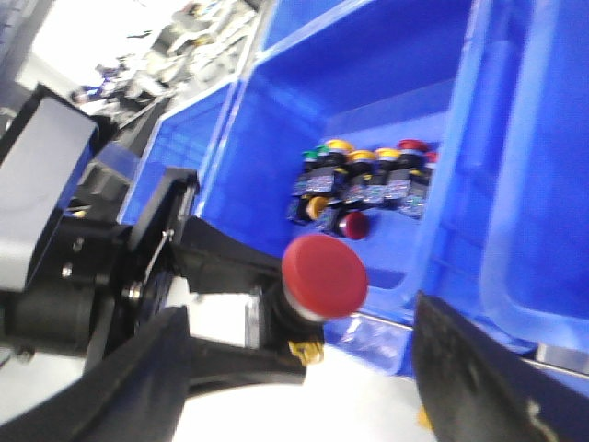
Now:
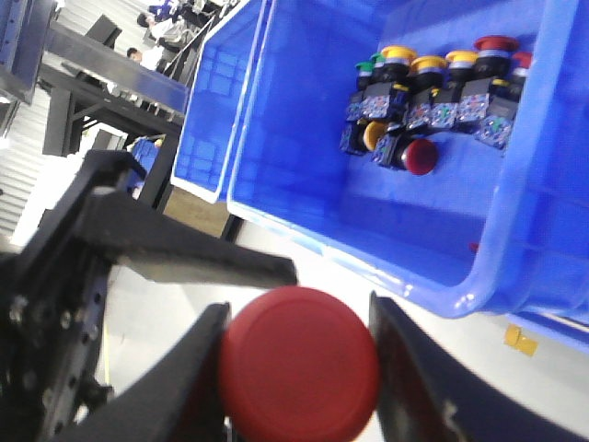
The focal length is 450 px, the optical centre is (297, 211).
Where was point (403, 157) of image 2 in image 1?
[342, 225]
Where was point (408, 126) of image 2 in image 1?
[346, 201]
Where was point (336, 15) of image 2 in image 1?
[289, 112]
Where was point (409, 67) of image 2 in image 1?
[347, 157]
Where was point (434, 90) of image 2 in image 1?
[367, 175]
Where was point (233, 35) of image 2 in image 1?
[189, 118]
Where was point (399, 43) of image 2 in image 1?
[340, 139]
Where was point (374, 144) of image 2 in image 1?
[317, 214]
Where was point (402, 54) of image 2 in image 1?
[343, 147]
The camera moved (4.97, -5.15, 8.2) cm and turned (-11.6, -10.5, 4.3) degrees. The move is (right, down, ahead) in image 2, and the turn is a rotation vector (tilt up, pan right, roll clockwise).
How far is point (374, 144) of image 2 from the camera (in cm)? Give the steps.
Match in image 1: (317, 214)
Lens distortion: small
With the camera's turn undone = (317, 214) rotated by (11.6, 10.5, -4.3) degrees = (399, 116)
Parallax in y = 116 - 144 = -28 px
Pixels from centre = 116 - 211 = -95 px
Depth = (focal length * move down - pixels from centre * move ahead) / parallax = (450 * (-5.15) - (-95) * 8.2) / (-28) = (-2317.5 - (-779)) / (-28) = -1538.5 / (-28) = 54.9 cm
